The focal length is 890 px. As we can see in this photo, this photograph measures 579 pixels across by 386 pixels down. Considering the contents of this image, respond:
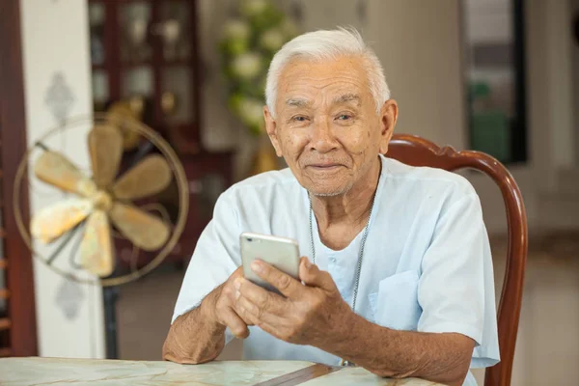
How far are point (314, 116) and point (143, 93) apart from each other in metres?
5.31

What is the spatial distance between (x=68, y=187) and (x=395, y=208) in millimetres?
1736

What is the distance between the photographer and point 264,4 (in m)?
6.74

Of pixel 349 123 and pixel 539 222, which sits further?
pixel 539 222

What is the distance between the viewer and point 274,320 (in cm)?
126

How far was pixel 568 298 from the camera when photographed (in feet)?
17.6

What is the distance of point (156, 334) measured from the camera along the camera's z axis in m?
4.80

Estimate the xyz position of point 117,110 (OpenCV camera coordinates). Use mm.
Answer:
(-1257, -602, 6461)

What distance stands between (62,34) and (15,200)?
32.4 inches

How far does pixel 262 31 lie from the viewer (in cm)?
669

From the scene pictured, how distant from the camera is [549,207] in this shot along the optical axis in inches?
350

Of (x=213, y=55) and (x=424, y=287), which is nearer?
(x=424, y=287)

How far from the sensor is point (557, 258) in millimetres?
6723

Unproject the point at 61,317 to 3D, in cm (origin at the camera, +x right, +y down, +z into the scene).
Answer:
(-93, 51, 359)

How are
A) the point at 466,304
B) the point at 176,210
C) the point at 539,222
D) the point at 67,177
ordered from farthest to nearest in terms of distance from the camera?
the point at 539,222 > the point at 176,210 > the point at 67,177 > the point at 466,304

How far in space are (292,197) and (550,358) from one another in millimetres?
2689

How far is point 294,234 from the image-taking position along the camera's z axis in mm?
1729

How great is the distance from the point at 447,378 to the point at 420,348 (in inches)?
3.6

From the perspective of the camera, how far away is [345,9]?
6.81 metres

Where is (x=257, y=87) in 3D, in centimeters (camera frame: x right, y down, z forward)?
(-25, -81, 676)

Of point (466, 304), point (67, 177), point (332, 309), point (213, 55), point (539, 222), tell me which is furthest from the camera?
point (539, 222)

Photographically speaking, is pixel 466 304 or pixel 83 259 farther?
pixel 83 259

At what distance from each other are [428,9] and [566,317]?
3.35m
